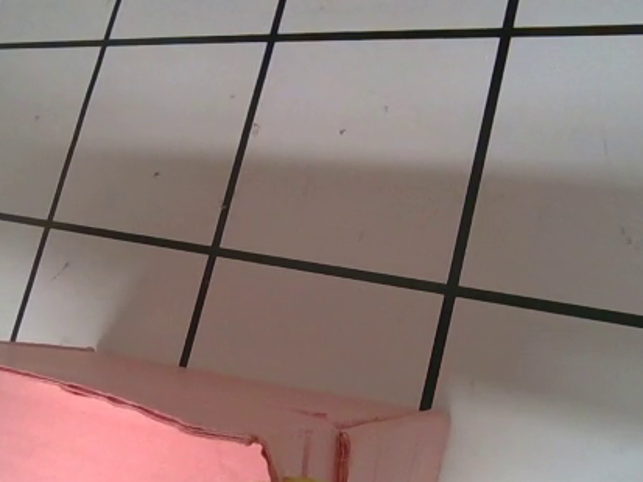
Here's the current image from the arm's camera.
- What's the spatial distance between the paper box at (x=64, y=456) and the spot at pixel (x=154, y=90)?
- 8.1 inches
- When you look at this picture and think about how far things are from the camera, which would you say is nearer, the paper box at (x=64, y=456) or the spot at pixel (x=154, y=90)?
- the paper box at (x=64, y=456)
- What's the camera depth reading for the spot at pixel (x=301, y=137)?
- 10.3 inches
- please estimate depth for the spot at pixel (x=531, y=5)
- 9.5 inches
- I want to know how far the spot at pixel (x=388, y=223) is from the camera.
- 9.3 inches
